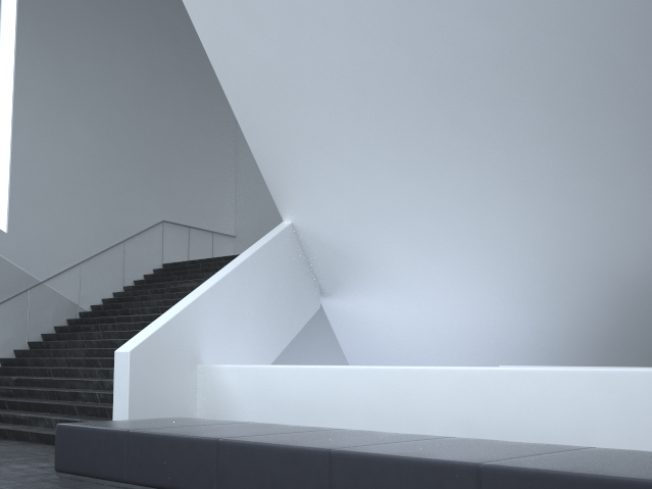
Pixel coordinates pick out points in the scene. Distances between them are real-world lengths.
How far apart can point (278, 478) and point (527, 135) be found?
6370 mm

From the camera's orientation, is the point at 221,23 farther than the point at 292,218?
No

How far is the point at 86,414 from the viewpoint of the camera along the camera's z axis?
42.6 ft

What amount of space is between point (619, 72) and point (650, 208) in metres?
2.02

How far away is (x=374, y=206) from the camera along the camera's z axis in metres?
14.6

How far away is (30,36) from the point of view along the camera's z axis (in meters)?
19.1

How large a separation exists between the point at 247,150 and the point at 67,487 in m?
18.4

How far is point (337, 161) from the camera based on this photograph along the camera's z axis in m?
14.3

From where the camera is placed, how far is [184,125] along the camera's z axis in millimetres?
23964

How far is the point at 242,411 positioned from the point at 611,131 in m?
5.91

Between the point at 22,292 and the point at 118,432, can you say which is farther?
the point at 22,292

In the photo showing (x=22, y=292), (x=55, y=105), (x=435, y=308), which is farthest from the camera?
(x=55, y=105)

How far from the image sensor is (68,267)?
1973cm

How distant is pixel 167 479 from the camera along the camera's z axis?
7129mm

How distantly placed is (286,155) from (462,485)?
10.3m

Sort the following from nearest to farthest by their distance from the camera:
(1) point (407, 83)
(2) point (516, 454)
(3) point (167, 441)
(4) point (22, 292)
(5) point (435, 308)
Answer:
1. (2) point (516, 454)
2. (3) point (167, 441)
3. (1) point (407, 83)
4. (5) point (435, 308)
5. (4) point (22, 292)

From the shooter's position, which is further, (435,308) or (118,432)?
(435,308)

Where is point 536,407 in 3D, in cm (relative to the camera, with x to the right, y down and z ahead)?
(211, 164, 921)

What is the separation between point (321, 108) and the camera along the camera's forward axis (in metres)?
13.4

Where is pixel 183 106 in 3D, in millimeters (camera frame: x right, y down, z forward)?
(-3814, -3675, 23984)

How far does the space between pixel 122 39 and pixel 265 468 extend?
1742 cm

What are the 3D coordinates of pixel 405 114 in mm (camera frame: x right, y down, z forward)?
(1077, -1761, 12337)

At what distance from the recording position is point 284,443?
6430 mm
